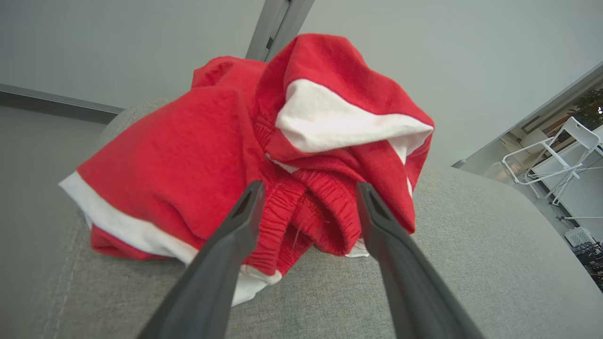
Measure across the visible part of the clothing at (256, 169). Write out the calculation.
True size ~ 18.5 cm
Edge pixels: (91, 233), (418, 107)
Apparent size = sqrt((418 - 91)**2 + (233 - 107)**2) = 350 px
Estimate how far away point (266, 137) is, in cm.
13.8
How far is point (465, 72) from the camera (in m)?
0.631
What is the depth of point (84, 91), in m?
0.465
